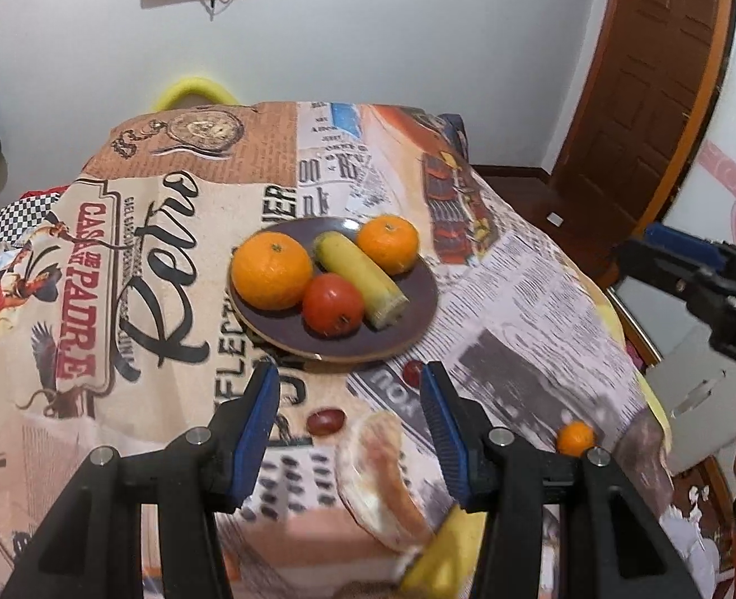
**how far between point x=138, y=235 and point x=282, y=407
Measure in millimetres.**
250 millimetres

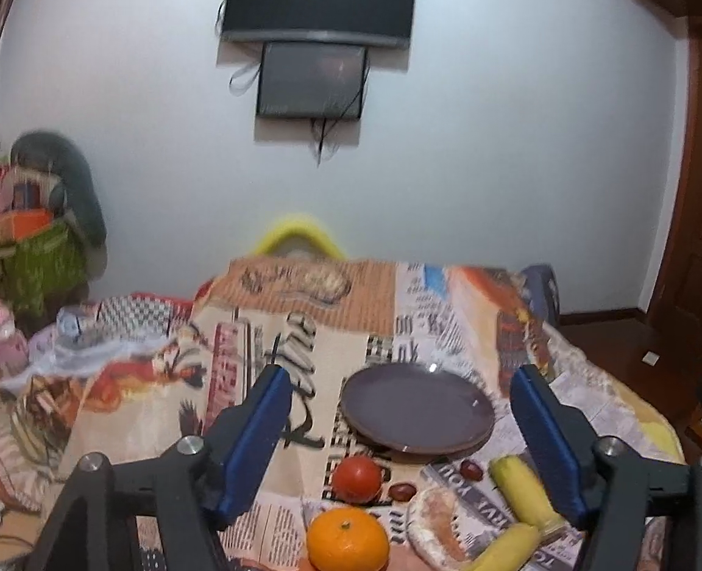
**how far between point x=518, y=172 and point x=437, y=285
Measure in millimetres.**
1056 millimetres

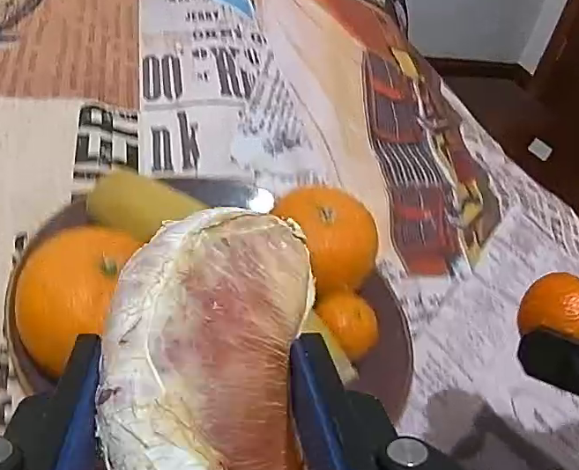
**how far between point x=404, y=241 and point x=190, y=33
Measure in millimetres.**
253 millimetres

